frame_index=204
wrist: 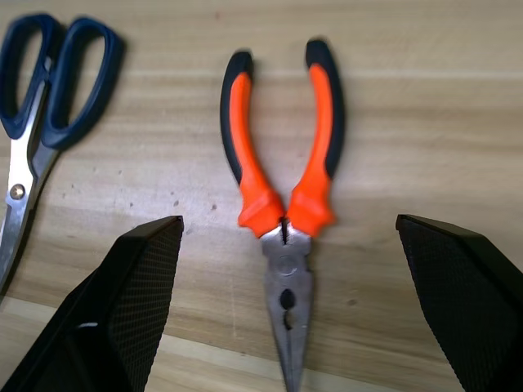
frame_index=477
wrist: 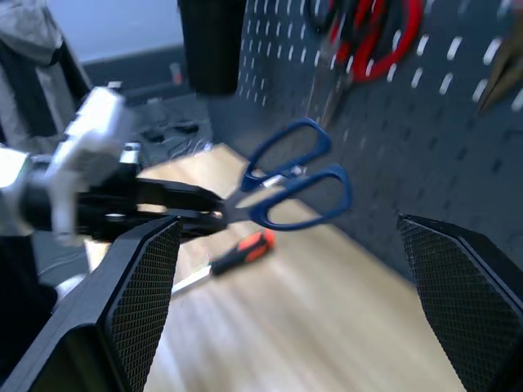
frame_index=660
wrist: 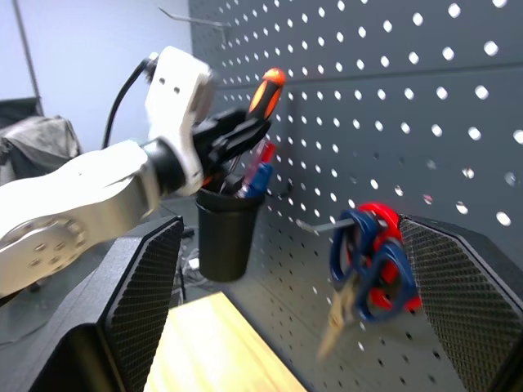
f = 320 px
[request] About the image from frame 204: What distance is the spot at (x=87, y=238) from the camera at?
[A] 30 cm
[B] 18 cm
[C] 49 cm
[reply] [B]
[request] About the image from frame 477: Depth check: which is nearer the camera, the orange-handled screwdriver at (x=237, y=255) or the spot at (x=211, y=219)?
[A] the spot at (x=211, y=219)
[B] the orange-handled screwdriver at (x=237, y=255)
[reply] [A]
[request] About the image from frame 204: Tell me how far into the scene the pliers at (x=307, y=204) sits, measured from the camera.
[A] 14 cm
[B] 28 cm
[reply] [A]
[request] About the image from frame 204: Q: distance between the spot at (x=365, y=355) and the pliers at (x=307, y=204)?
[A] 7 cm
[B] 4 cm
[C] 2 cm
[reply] [A]
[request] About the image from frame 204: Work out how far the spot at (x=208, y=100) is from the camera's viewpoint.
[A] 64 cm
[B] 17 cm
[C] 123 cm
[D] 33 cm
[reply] [B]
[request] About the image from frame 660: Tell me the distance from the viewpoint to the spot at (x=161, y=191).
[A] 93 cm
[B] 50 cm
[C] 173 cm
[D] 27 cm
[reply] [D]
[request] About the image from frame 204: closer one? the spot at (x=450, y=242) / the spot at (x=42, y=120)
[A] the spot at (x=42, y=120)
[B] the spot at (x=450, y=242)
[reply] [B]
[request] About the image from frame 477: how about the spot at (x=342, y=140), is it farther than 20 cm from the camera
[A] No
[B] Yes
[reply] [B]
